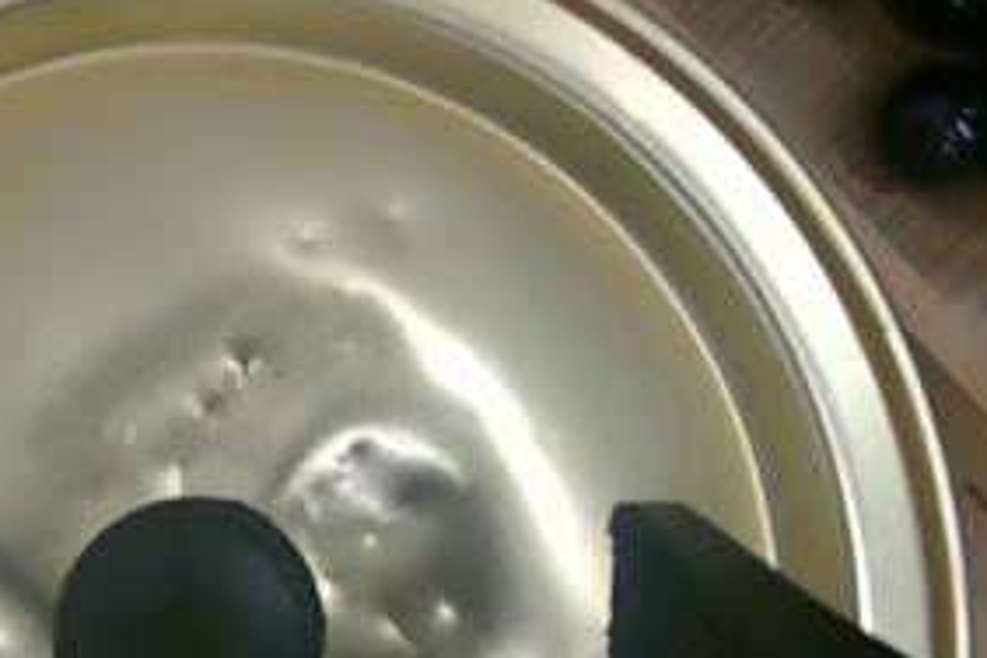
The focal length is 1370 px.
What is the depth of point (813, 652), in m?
0.09
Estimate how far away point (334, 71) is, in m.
0.16
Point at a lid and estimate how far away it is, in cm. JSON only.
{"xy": [106, 197], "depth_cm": 15.6}
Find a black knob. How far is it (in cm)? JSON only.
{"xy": [194, 624], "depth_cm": 12.0}
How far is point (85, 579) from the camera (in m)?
0.12
